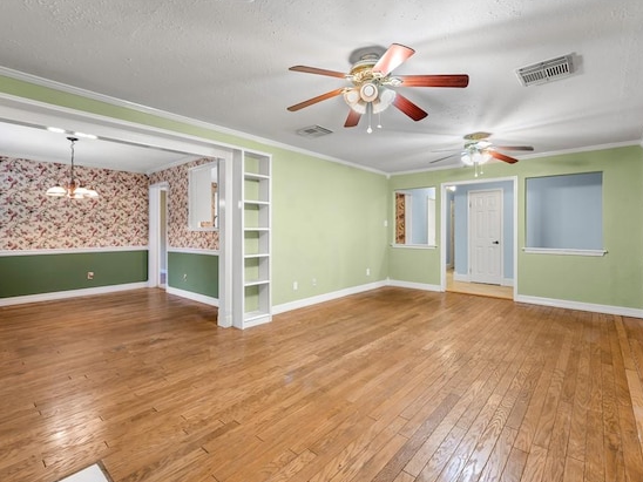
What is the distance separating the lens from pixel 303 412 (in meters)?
2.20

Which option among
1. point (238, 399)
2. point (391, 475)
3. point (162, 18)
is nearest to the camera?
point (391, 475)

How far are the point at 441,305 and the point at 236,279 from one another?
3.31 meters

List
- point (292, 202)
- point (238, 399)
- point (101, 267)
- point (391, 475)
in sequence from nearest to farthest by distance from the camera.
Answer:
1. point (391, 475)
2. point (238, 399)
3. point (292, 202)
4. point (101, 267)

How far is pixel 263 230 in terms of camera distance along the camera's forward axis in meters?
4.43

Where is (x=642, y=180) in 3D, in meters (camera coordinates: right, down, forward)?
(4.58, -0.87, 4.29)

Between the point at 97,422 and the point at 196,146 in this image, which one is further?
the point at 196,146

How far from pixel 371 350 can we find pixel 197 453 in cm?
192

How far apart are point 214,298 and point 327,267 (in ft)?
6.63

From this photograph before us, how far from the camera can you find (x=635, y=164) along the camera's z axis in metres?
4.32

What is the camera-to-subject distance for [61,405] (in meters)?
2.39

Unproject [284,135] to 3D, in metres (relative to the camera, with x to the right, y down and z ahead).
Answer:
(-0.49, -1.43, 4.34)

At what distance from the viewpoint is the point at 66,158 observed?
614 cm

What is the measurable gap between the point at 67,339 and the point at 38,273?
3029 millimetres

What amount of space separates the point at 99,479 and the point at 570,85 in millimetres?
4314

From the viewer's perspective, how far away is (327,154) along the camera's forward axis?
5.43 m

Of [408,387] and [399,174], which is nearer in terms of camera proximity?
[408,387]

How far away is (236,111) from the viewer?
3.50m

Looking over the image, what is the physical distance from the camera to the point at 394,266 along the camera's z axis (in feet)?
23.0

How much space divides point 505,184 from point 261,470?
291 inches

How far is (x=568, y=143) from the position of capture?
4487 mm

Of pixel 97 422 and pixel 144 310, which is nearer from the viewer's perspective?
pixel 97 422

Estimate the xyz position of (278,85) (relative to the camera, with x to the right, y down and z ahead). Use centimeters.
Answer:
(-37, -138, 284)
